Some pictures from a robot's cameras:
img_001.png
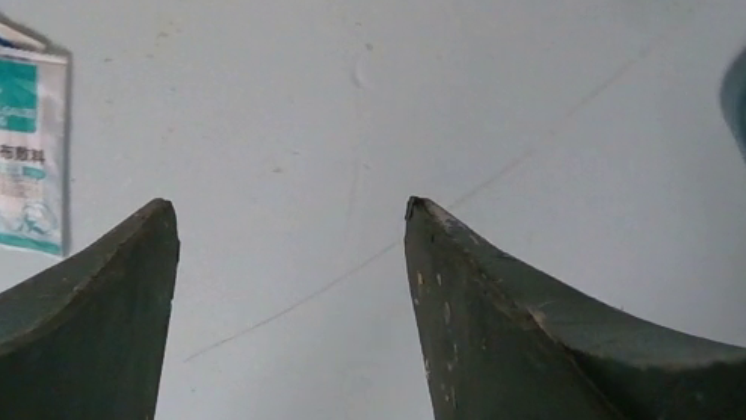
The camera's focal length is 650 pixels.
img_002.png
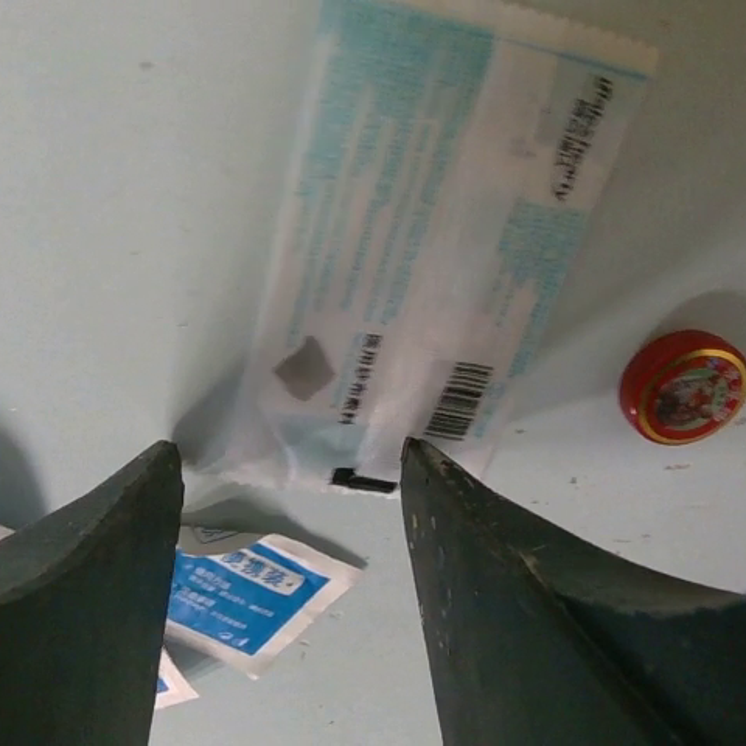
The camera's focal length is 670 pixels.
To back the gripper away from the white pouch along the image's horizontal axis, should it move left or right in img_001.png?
Right
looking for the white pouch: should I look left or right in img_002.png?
Left
